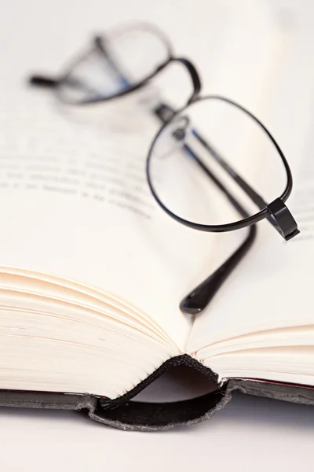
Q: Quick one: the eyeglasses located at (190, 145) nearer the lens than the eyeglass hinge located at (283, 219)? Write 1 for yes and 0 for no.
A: 0
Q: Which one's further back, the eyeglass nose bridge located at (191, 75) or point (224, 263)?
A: The eyeglass nose bridge located at (191, 75) is further away.
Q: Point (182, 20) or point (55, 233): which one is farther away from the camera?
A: Point (182, 20) lies farther out.
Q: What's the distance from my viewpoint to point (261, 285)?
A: Roughly 11 inches.
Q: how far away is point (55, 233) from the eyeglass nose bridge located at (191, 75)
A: About 4 inches apart.
